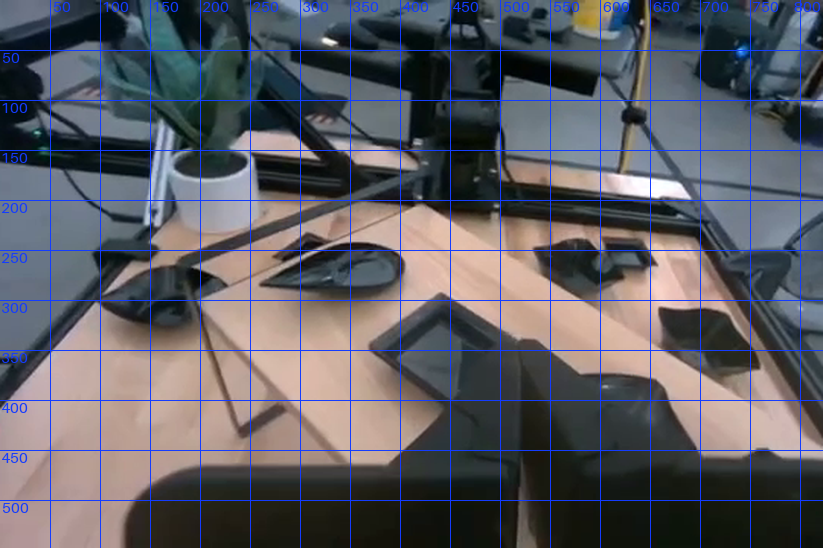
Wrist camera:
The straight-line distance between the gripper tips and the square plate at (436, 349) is 0.17 metres.
